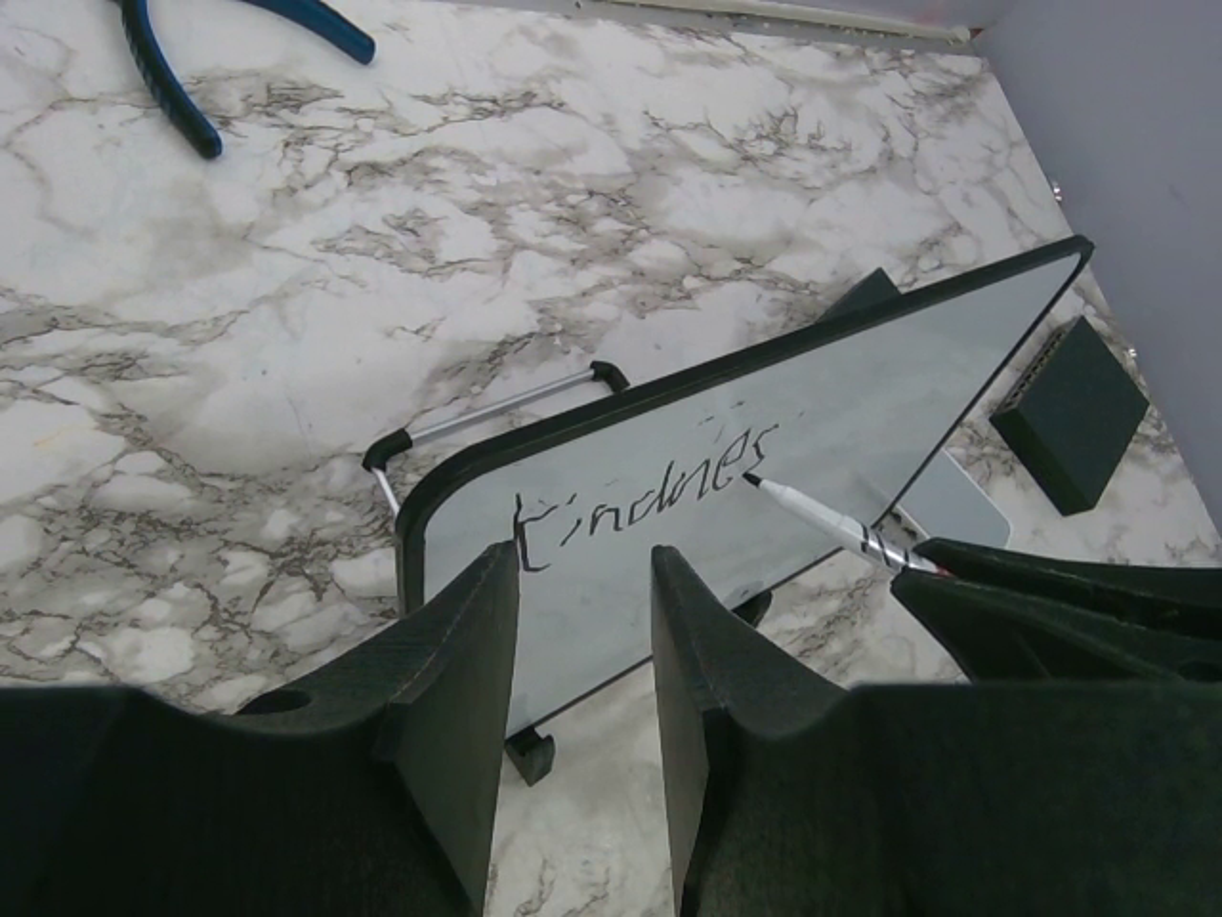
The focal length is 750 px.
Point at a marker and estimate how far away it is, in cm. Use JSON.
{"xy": [854, 535], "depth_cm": 24.9}
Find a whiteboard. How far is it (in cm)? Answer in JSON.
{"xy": [837, 409], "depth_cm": 26.1}
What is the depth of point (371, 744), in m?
0.065
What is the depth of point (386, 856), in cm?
6.9
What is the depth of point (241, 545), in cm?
32.4
